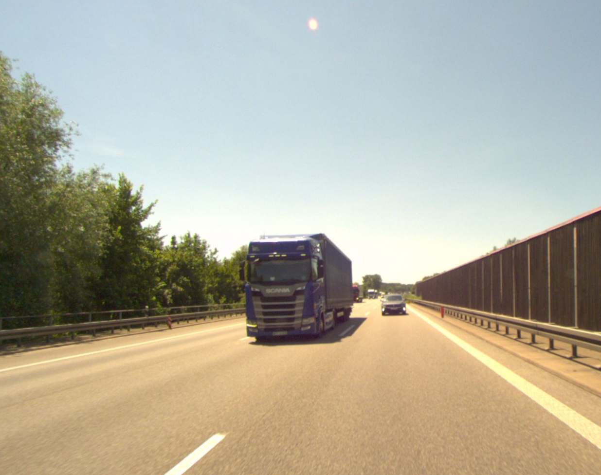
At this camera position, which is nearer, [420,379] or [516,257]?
[420,379]

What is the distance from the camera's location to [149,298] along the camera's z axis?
31487mm

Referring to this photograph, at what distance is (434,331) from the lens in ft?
57.3

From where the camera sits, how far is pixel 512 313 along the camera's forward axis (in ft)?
53.6

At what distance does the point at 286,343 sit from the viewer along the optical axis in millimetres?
15956

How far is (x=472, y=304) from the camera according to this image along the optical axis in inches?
989

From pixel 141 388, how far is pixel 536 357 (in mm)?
8327

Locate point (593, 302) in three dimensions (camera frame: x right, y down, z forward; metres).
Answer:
(7.08, 1.50, 9.35)

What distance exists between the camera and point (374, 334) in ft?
57.0

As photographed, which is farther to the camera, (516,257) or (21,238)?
(21,238)

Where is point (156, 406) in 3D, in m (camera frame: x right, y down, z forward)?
(-2.20, 2.71, 7.46)

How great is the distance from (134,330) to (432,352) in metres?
18.8

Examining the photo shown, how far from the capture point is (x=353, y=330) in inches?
777

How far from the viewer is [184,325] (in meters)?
29.4

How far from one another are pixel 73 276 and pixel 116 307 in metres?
3.56

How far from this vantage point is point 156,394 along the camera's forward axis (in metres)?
8.37

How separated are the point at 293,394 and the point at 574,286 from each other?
26.7 ft

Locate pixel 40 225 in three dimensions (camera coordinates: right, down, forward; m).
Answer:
(-11.22, -0.30, 23.47)

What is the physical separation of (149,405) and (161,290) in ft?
89.1

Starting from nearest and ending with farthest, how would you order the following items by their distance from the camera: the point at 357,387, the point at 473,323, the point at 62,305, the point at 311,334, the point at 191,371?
the point at 357,387 < the point at 191,371 < the point at 311,334 < the point at 473,323 < the point at 62,305

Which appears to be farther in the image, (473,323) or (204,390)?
(473,323)

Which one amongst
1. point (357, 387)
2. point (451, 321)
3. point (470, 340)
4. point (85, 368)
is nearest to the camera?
point (357, 387)

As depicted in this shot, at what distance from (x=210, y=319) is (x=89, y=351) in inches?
712
